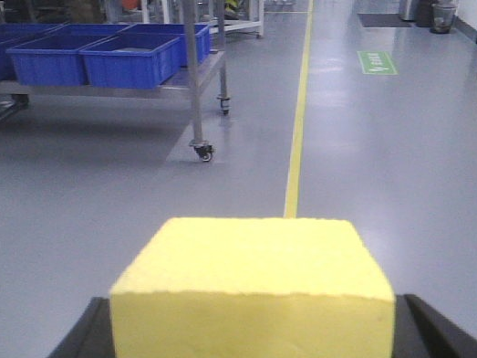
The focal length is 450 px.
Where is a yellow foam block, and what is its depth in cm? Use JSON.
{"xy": [254, 320], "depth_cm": 7.9}
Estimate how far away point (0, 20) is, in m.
2.817
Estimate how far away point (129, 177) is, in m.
2.195
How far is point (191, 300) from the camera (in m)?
0.079
